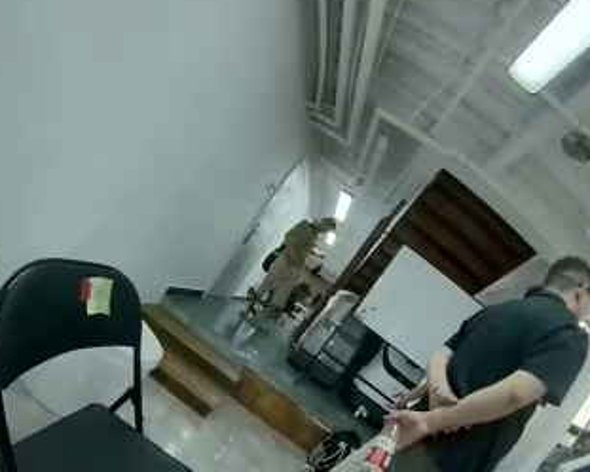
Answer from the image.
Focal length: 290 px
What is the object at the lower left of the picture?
A black folding chair.
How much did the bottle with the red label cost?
The photo can't show that.
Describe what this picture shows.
A tilted view of an indoor space with white walls and exposed ceiling pipes, where a person in a dark shirt stands at the right with hands behind their back, another person stands near a door in the background, and a black chair is at the left.
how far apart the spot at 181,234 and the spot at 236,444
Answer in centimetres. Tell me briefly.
Somewhere around 159 cm.
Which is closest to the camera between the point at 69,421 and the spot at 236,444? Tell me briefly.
The nearer one is the point at 69,421.
